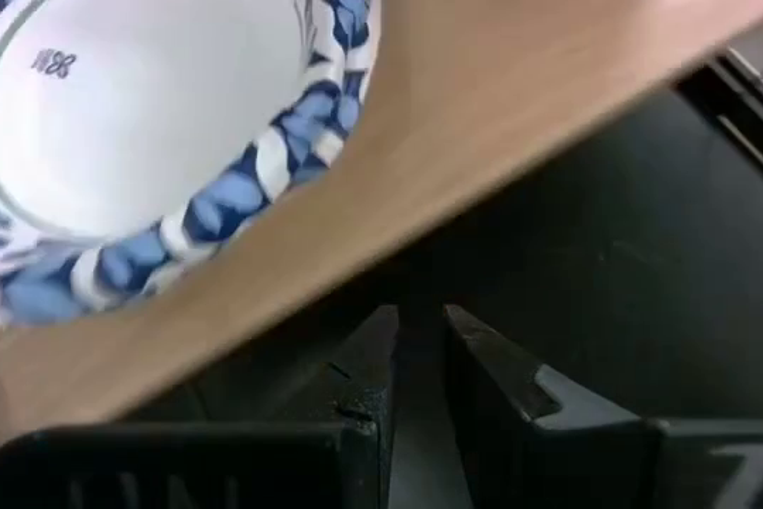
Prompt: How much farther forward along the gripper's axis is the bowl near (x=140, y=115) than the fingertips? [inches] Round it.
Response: 3 in

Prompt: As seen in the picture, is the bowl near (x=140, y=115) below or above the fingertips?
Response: Above

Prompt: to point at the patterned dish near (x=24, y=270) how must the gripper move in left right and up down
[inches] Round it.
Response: Left by 4 in / up by 0 in

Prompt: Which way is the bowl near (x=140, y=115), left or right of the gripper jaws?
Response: Left

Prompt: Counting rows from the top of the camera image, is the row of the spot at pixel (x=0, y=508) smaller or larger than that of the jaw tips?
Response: Larger

